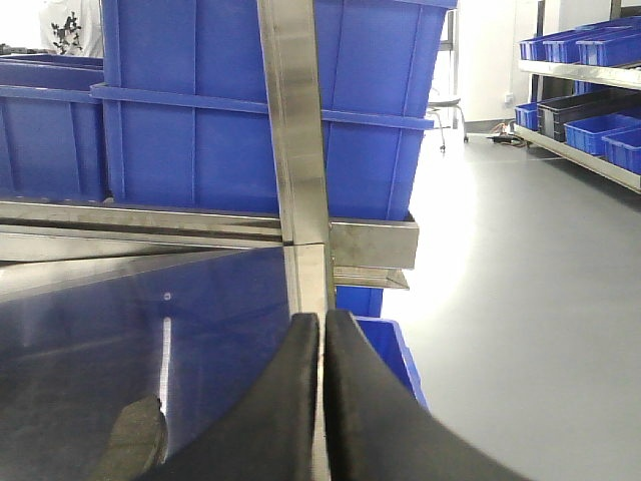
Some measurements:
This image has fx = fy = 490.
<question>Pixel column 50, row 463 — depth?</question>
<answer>That's 320 millimeters.</answer>
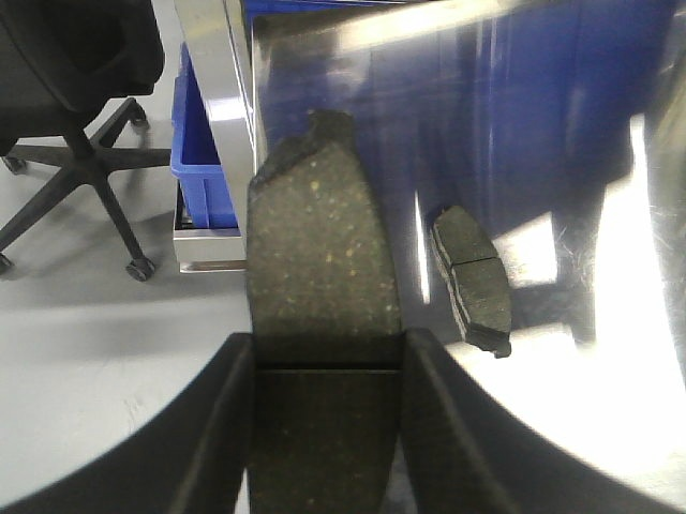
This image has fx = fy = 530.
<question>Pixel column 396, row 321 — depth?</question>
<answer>That's 119 millimeters.</answer>
